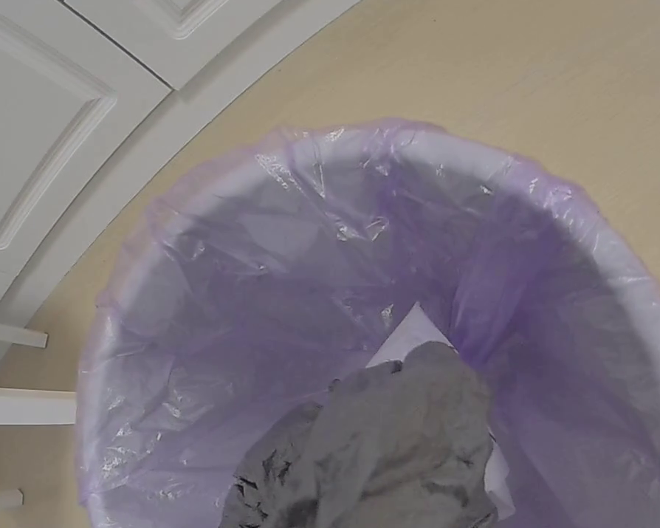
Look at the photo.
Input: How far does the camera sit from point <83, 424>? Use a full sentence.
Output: The camera's distance to point <83, 424> comes out to 5.5 inches.
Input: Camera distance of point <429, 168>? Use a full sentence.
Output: The range from the camera to point <429, 168> is 5.0 inches.
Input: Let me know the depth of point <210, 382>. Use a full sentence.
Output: Point <210, 382> lies at roughly 7.1 inches from the camera.
